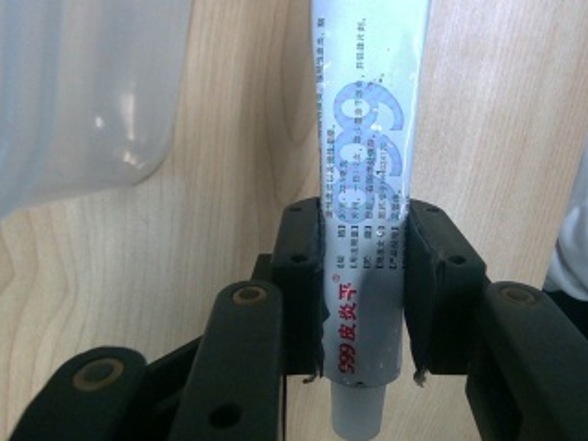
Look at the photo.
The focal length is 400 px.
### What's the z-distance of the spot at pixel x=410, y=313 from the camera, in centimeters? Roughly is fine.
9

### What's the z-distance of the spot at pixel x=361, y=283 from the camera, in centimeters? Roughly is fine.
10

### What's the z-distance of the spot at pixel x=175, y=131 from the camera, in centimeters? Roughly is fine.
18

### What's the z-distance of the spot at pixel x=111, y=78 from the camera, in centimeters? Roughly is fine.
17

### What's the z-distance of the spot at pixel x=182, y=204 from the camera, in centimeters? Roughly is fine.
18

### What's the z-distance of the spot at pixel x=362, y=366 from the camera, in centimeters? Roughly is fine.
10

